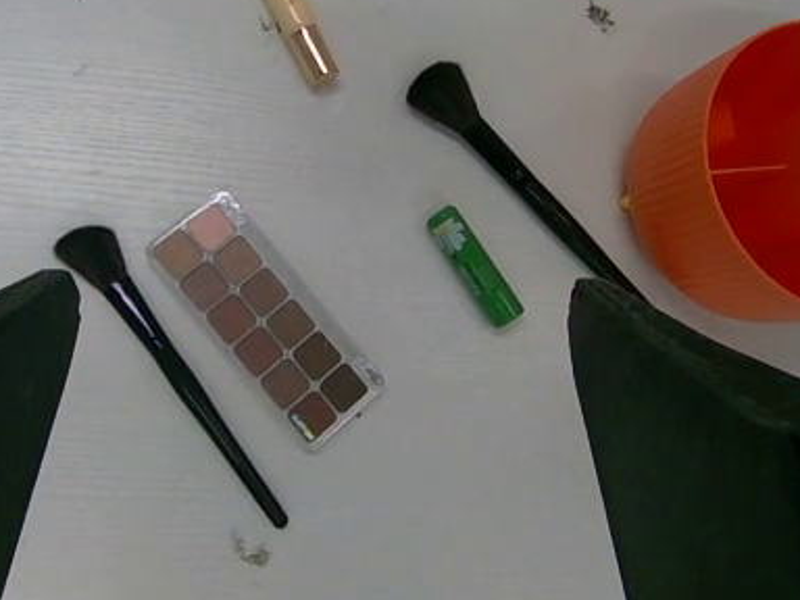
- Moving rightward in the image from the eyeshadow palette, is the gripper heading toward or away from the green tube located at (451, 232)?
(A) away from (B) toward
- B
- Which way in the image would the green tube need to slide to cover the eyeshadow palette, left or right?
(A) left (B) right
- A
